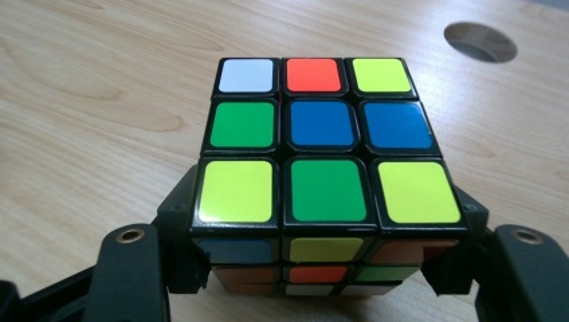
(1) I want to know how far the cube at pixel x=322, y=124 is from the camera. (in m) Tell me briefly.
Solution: About 0.075 m from the camera.
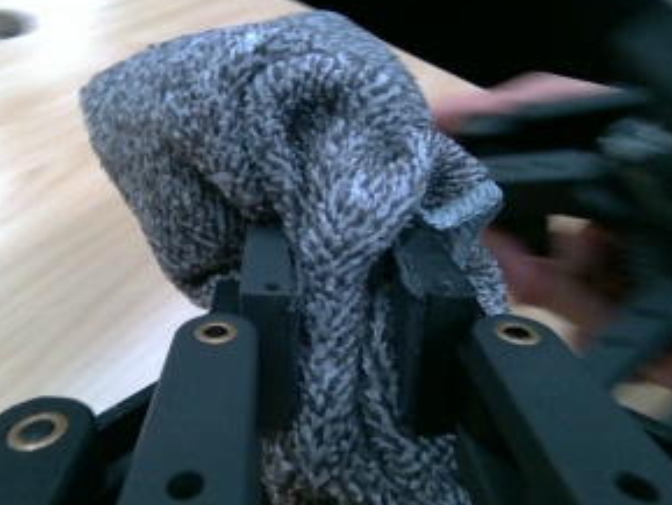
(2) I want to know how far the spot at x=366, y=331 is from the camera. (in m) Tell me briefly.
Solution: About 0.091 m from the camera.
